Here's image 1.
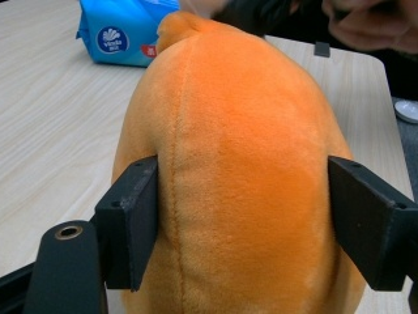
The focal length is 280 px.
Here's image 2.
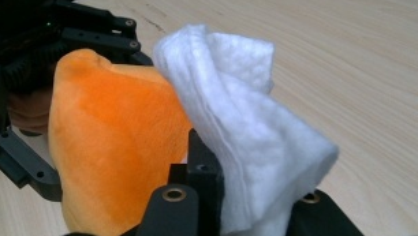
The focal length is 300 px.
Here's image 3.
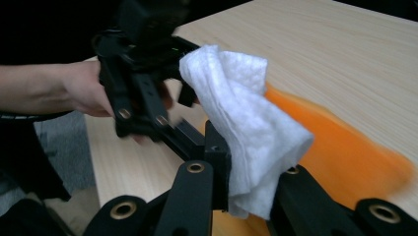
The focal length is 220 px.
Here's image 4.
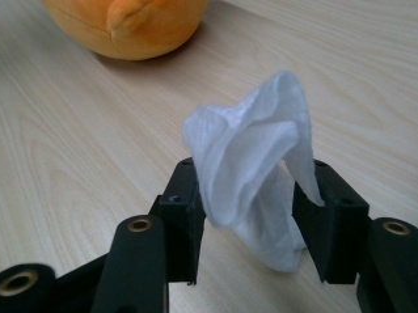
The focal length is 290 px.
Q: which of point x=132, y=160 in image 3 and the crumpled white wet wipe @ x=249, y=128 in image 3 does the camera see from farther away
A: point x=132, y=160 in image 3
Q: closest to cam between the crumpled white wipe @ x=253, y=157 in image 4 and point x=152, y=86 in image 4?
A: crumpled white wipe @ x=253, y=157 in image 4
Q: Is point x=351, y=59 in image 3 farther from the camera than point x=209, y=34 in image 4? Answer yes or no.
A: yes
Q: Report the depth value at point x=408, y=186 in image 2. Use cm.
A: 21.6
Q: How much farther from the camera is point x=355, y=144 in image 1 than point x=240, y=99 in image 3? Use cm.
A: 17.6
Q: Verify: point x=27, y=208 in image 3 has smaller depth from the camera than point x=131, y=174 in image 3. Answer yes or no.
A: no
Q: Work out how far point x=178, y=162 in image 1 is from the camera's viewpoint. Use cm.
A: 7.7
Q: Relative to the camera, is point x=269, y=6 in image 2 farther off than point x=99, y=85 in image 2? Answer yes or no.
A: yes
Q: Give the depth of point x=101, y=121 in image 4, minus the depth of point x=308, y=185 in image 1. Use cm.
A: 14.9
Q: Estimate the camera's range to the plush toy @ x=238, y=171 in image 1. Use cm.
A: 7.5
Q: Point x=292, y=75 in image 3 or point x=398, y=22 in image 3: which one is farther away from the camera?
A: point x=398, y=22 in image 3
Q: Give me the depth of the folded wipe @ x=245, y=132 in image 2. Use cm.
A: 7.1
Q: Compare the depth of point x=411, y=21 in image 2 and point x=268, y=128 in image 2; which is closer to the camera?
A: point x=268, y=128 in image 2
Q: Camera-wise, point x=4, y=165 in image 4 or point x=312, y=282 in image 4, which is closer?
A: point x=312, y=282 in image 4
